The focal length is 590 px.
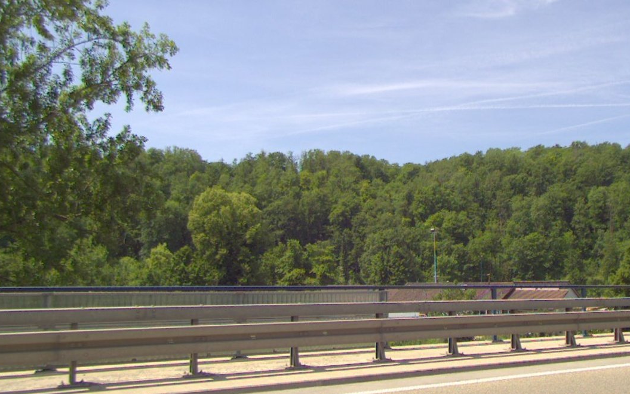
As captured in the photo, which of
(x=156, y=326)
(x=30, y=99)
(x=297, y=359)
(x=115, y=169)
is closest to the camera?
(x=156, y=326)

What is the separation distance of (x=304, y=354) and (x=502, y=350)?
2.98 metres

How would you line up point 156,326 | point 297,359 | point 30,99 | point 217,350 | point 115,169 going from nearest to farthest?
point 156,326, point 297,359, point 217,350, point 115,169, point 30,99

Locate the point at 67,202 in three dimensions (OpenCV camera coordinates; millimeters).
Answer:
(-7753, 213, 19250)

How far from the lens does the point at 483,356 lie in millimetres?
8090

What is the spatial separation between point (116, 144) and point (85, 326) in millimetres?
13430

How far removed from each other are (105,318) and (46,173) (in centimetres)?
1463

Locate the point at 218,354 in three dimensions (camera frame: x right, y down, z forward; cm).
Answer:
(-130, 206, 795)

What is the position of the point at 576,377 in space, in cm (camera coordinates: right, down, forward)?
(322, 212, 684)

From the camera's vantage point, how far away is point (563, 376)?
22.7ft

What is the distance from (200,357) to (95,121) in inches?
636

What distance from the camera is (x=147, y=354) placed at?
7.89m

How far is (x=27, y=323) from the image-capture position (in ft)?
23.9

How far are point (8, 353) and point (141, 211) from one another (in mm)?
17168

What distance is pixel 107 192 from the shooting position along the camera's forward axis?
768 inches

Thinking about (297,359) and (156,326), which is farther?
(297,359)

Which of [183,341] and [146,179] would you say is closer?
[183,341]

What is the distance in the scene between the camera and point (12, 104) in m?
22.9

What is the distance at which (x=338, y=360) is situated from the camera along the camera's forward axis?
756 centimetres

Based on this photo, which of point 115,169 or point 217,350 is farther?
point 115,169

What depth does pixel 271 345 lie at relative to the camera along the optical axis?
8.59 m

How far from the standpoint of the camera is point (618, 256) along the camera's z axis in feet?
242

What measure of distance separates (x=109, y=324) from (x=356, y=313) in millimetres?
3078
